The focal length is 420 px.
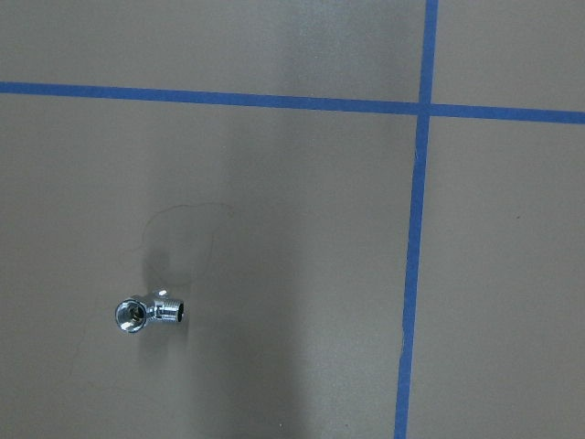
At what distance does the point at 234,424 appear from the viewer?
0.360 m

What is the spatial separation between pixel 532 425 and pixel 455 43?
12.74 inches

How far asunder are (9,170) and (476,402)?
0.449m

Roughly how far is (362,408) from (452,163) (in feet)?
0.718

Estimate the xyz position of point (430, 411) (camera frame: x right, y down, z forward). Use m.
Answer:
(0.115, 0.161, 0.351)

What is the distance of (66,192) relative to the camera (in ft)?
1.212

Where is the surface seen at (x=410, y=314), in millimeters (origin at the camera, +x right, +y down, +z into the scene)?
(99, 80, 352)

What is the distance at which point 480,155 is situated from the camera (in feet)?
1.148

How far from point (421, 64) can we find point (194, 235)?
9.47 inches

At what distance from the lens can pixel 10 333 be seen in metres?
0.371

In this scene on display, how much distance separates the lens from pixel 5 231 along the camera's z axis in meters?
0.372

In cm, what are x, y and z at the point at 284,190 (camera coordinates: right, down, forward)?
(-0.7, -2.3, 35.9)

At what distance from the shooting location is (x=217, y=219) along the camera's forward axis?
0.362 m

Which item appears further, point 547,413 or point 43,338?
point 43,338

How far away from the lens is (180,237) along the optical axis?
364 mm

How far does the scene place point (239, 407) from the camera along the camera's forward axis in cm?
36.0

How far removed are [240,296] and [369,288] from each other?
11.0 cm

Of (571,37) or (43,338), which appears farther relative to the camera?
(43,338)

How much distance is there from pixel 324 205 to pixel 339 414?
0.177m

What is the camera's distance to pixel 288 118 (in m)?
0.359
